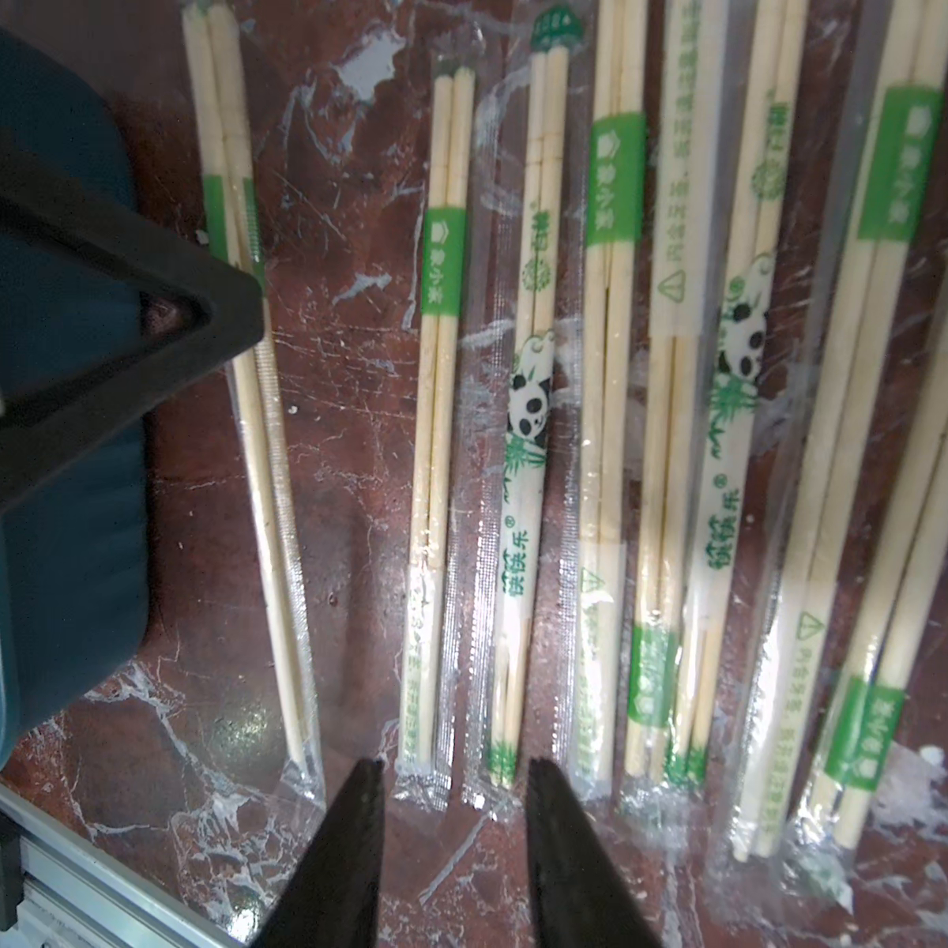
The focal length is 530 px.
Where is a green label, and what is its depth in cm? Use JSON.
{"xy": [912, 103], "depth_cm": 10.6}
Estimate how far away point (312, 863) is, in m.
0.070
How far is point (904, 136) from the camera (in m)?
0.107
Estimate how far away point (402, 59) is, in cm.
14.9
